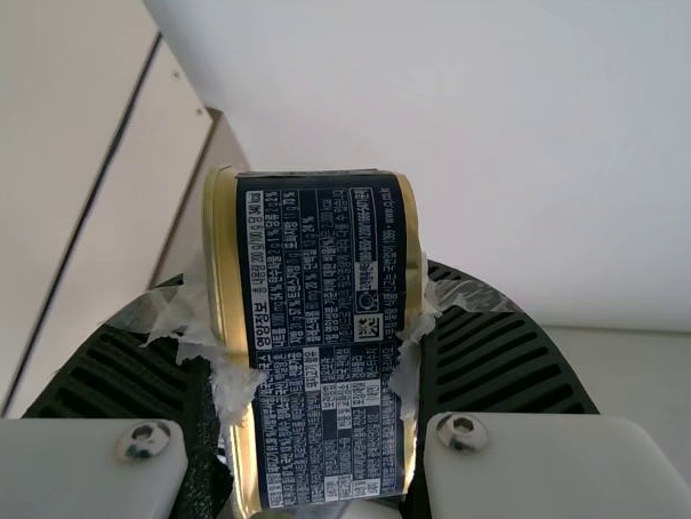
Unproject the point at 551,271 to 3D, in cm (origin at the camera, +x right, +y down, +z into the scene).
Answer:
(48.7, 2.8, 104.5)

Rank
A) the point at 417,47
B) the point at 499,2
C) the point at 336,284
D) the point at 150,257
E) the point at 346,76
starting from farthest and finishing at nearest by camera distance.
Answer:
the point at 150,257 > the point at 346,76 > the point at 417,47 > the point at 499,2 > the point at 336,284

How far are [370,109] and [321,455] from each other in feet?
2.145

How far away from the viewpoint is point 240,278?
96 mm

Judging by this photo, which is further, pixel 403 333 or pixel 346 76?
pixel 346 76

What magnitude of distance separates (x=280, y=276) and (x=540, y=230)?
2.896 feet

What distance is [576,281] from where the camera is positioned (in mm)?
1056

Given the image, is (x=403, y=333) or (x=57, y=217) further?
(x=57, y=217)

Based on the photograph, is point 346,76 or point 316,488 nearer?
point 316,488

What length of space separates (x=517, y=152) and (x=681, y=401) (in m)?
0.797

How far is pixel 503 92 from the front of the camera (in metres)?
0.579

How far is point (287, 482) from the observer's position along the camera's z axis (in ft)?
0.357

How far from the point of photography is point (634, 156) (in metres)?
0.638

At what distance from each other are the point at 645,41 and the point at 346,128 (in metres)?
0.436

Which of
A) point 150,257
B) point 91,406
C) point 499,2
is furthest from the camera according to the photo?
point 150,257

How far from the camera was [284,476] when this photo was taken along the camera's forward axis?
0.108 meters

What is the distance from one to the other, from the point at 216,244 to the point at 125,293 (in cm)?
77.2

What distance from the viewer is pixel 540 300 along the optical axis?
125.2cm

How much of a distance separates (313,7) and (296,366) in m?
0.560

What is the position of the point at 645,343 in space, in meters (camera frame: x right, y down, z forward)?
(0.786, 0.220, 1.149)

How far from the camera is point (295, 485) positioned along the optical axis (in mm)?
109

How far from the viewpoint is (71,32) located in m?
0.490

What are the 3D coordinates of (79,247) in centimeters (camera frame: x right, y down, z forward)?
(-37.5, -1.7, 62.9)
